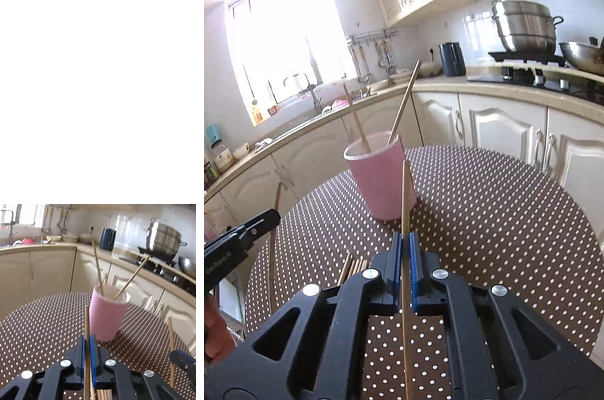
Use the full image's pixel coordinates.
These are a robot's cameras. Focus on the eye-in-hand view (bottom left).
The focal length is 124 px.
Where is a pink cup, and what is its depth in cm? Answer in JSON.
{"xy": [107, 315], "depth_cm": 24.6}
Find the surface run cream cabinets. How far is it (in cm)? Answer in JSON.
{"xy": [4, 285], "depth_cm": 77.5}
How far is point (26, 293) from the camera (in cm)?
95.4
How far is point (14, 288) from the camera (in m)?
0.851
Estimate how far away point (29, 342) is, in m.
0.245
